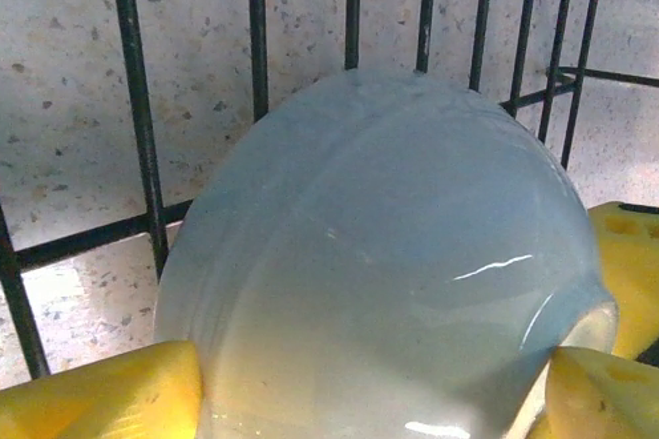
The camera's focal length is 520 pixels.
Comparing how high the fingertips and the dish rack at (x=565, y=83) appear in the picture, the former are lower.
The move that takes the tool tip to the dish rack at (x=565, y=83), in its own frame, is 9.2 centimetres right, 0.2 centimetres up and 17.9 centimetres forward.
